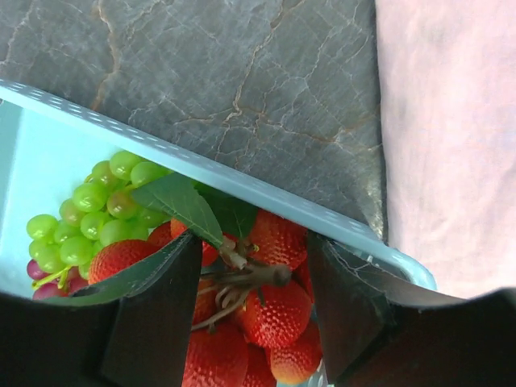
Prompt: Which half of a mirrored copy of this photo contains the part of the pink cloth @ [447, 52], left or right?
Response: left

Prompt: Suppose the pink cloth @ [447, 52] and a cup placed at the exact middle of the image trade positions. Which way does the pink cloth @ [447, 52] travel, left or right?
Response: left

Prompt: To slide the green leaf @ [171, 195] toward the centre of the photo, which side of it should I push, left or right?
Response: left

